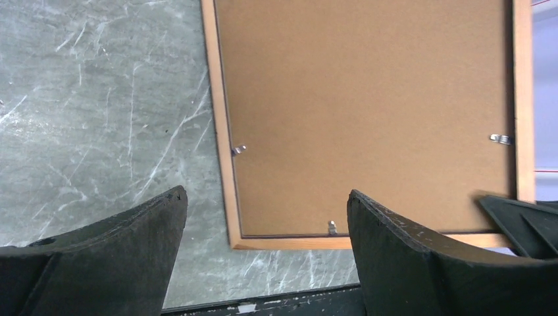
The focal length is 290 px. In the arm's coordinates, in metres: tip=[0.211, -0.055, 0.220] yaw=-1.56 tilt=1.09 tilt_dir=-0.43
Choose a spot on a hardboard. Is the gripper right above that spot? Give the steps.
Hardboard: pixel (368, 82)
Spot straight below the gripper: (151, 180)
Error right in the image: about 0.182 m
Error up in the image: about 0.111 m
Image right, in the arm's axes = (cos(yaw), sin(yaw)) = (cos(-1.56), sin(-1.56)) = (0.011, -1.000)
Image up, in the arm's axes = (-sin(yaw), cos(yaw)) = (1.000, 0.011)
Move = error right * image right + error up * image up = 0.182 * (0.011, -1.000) + 0.111 * (1.000, 0.011) = (0.113, -0.181) m
Goal = tip + move = (0.211, -0.055) + (0.113, -0.181) = (0.324, -0.236) m
Distance to move = sqrt(0.113^2 + (-0.181)^2) = 0.213 m
Lined up (within 0.02 m)? 0.213 >= 0.02, so no
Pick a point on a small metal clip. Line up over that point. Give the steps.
Small metal clip: pixel (499, 138)
Spot straight below the gripper: (151, 180)
Error right in the image: about 0.264 m
Error up in the image: about 0.047 m
Image right, in the arm's axes = (cos(yaw), sin(yaw)) = (cos(-1.56), sin(-1.56)) = (0.011, -1.000)
Image up, in the arm's axes = (-sin(yaw), cos(yaw)) = (1.000, 0.011)
Move = error right * image right + error up * image up = 0.264 * (0.011, -1.000) + 0.047 * (1.000, 0.011) = (0.050, -0.263) m
Goal = tip + move = (0.211, -0.055) + (0.050, -0.263) = (0.261, -0.318) m
Distance to move = sqrt(0.050^2 + (-0.263)^2) = 0.268 m
Already lined up (within 0.02 m)? 0.268 >= 0.02, so no
